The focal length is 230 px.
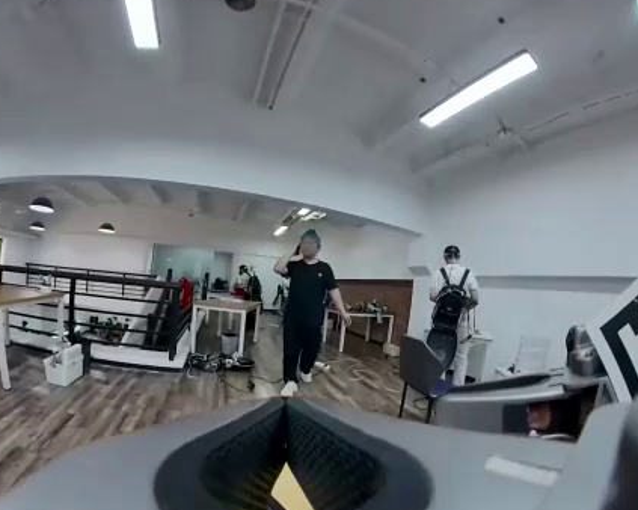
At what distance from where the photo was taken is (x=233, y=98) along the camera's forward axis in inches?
110.81

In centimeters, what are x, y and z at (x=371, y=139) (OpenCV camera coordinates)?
(88.1, -188.7, 361.4)

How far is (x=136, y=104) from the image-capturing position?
2250mm

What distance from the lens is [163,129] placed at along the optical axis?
2401 millimetres

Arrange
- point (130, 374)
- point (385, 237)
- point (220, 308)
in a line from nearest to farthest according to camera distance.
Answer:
point (130, 374)
point (220, 308)
point (385, 237)

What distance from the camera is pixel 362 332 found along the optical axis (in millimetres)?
5760

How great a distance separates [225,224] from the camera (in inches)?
209.40

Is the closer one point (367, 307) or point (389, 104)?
point (389, 104)

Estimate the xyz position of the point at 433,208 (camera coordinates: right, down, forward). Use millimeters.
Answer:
(2141, -888, 4153)

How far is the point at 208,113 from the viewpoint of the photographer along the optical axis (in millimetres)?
2666

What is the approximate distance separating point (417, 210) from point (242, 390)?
3.922 meters

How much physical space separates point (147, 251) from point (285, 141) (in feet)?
13.257

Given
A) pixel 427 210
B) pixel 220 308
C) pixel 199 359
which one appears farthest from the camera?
pixel 427 210

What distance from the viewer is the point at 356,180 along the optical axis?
11.562 ft

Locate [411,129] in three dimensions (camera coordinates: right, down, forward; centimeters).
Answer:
(143.7, -195.4, 332.1)

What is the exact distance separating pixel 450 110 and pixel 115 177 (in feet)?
12.540

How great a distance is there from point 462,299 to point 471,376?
1346 mm

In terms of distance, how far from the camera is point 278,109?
3090 mm

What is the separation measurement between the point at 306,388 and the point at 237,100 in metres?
3.894

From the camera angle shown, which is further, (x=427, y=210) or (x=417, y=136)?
(x=427, y=210)

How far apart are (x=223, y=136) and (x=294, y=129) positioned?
1023 millimetres

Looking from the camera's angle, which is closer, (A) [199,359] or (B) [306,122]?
(A) [199,359]

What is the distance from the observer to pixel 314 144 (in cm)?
328.4
